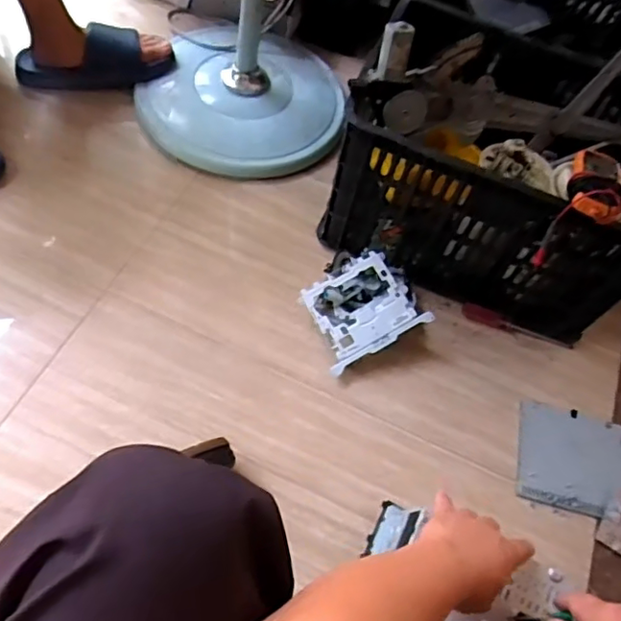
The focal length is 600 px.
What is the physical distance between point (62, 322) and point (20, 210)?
0.21 meters

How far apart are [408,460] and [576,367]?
1.132 feet

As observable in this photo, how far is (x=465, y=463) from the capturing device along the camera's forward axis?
875mm

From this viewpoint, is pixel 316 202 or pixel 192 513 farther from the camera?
pixel 316 202

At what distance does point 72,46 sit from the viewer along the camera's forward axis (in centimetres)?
107.6

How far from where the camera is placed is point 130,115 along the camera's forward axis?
3.710 feet

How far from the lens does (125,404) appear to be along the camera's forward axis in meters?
0.83

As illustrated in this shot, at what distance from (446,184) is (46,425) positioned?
2.096 feet

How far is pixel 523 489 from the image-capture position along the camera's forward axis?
86.0cm

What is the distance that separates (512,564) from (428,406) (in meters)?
0.38

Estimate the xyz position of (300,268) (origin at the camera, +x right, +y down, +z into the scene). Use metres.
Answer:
(-0.015, -0.069, 0.967)

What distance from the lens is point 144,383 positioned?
34.85 inches

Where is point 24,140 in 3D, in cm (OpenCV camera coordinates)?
(-50.4, -30.0, 106.2)

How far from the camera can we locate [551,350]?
0.99 metres

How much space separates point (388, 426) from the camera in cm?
89.0

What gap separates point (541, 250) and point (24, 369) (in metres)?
0.76

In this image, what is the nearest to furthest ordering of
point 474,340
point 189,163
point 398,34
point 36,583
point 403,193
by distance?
point 36,583 < point 398,34 < point 403,193 < point 474,340 < point 189,163

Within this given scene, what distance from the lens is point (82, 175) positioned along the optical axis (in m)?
1.04

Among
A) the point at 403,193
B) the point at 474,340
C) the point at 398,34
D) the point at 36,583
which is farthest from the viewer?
the point at 474,340

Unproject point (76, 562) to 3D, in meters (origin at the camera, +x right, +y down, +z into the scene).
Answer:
(-0.116, 0.125, 0.301)

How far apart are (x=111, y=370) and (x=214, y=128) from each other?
19.43 inches

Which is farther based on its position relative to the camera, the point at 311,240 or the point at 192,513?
the point at 311,240
